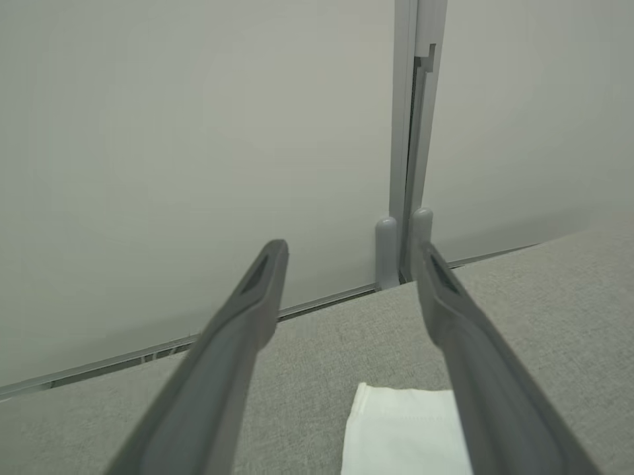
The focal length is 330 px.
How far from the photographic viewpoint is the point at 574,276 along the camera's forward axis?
0.27m

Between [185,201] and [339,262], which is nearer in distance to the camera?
[185,201]

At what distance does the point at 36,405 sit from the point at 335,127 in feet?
1.29

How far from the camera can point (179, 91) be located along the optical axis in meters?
0.37

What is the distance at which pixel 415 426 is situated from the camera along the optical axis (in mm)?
190

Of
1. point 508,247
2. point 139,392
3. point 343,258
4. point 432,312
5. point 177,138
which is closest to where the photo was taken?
point 432,312

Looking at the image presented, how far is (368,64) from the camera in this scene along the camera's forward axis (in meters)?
0.38

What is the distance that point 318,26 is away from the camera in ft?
1.14

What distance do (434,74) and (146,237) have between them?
0.45 m

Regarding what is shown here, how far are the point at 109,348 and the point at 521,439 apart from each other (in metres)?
0.69

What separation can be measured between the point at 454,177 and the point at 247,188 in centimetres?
33.1

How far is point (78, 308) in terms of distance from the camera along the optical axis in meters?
0.54

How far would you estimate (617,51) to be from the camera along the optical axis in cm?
41.2

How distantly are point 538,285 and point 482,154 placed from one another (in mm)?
301

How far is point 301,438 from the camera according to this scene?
199mm

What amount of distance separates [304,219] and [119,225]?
0.25m

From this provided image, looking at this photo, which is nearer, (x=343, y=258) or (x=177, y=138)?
(x=177, y=138)

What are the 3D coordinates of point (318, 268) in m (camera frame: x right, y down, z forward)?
(0.005, 0.055, 0.579)

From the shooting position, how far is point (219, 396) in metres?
0.07

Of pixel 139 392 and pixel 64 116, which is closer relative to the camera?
pixel 139 392

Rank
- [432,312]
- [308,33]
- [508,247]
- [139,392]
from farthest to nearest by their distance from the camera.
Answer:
[508,247] > [308,33] > [139,392] > [432,312]

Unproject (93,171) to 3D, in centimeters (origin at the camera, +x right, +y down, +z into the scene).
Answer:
(-26.3, -7.9, 40.8)

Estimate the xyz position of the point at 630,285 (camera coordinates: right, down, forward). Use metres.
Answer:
(0.273, 0.043, 0.244)
